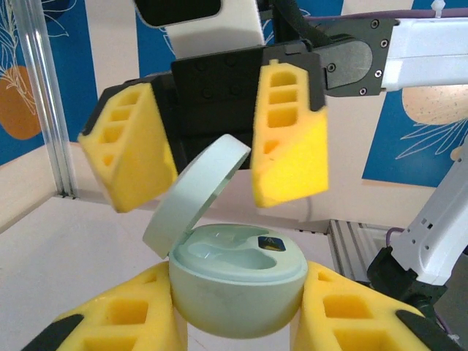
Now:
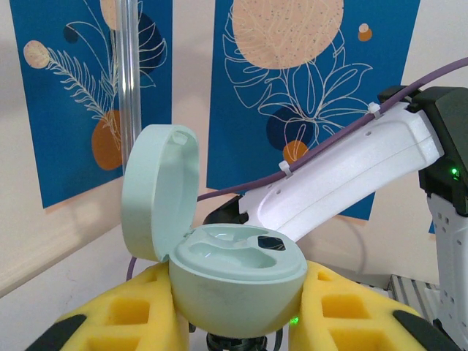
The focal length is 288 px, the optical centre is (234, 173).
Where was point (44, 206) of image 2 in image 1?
out of view
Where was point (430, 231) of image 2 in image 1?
[363, 177]
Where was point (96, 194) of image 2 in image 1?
[13, 169]
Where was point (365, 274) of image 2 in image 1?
[307, 221]
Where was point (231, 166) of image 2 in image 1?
hidden
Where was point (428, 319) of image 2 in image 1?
[361, 255]
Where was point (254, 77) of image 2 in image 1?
hidden
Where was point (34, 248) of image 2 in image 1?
out of view
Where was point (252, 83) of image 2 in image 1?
hidden
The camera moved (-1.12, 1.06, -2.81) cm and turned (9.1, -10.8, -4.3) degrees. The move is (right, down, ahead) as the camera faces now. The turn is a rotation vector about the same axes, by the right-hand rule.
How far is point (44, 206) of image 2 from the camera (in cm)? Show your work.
Match in image 1: out of view, so can't triangulate
Depth by eye ≈ 61.2 cm
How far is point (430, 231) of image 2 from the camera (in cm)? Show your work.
Match in image 1: (363, 177)
Lens distortion: small
Without the rotation = (363, 177) rotated by (-9.1, 10.8, 4.3) degrees = (436, 240)
Disparity in y = 240 - 231 = 9 px, too small to triangulate
Depth by eye ≈ 62.8 cm
